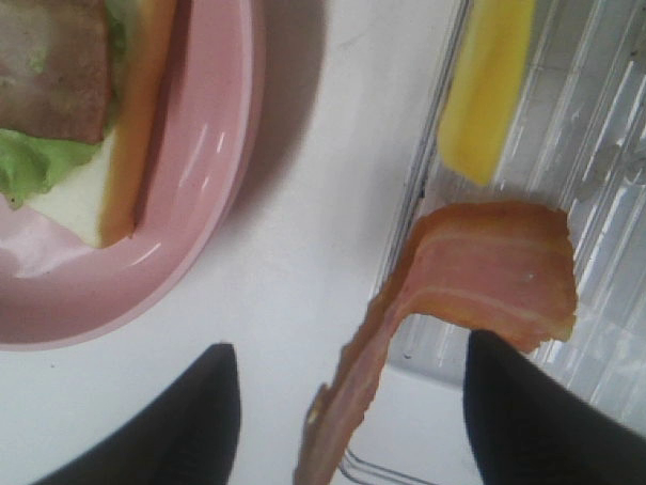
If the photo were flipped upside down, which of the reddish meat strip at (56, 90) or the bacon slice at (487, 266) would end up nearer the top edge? the bacon slice
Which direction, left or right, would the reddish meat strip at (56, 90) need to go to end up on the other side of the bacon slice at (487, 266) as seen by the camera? right
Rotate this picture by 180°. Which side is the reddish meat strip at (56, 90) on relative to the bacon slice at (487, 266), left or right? right
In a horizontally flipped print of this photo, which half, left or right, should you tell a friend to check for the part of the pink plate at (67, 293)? right
